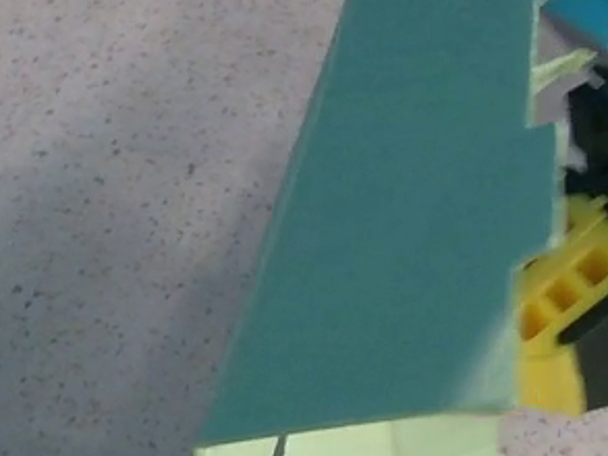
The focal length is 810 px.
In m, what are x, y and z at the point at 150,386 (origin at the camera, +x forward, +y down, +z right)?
(0.337, 0.068, -0.066)

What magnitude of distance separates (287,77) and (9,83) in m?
0.152

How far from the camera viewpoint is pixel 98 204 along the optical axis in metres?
0.384

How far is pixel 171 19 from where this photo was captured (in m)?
0.469

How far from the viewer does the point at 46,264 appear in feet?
1.174

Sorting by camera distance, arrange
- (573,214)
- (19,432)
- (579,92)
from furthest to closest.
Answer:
(19,432)
(579,92)
(573,214)

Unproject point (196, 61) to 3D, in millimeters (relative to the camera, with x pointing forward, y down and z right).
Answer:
(455, -93, -61)

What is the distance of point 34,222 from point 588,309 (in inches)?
9.78

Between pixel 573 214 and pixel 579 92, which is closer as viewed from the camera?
pixel 573 214

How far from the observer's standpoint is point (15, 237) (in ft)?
1.187

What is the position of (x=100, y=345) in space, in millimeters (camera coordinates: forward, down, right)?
(342, 51, -88)

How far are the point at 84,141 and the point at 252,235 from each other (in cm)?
9.8

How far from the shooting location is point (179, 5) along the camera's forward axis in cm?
47.8

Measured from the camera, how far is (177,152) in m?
0.414

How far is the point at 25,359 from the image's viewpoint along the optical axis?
0.329m

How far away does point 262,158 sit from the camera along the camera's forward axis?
0.425 metres

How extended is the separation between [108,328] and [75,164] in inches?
3.65

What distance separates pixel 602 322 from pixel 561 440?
0.544ft

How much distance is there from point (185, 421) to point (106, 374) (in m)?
0.039

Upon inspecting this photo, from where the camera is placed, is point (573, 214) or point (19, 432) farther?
point (19, 432)

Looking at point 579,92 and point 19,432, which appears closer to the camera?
point 579,92

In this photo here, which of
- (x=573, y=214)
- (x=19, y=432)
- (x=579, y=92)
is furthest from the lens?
(x=19, y=432)

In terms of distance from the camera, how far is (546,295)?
9.51 inches
